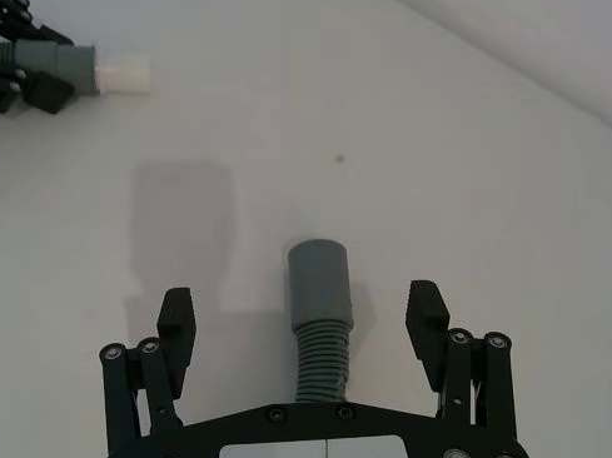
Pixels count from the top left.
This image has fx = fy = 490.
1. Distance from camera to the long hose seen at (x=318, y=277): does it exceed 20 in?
no
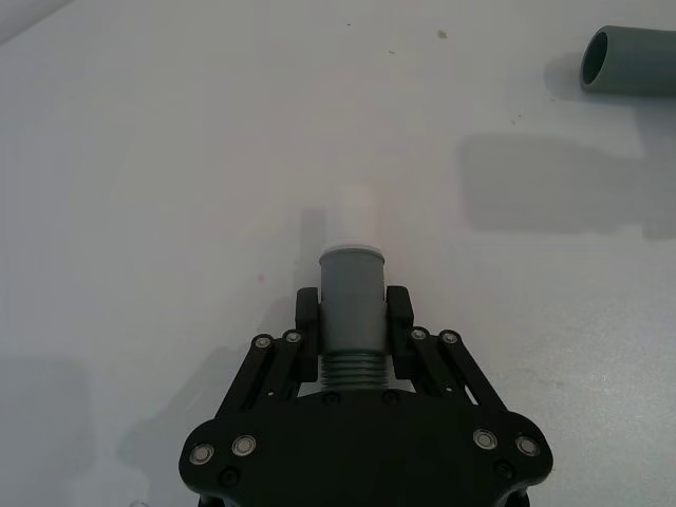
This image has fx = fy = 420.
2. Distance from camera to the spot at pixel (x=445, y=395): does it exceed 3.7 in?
yes
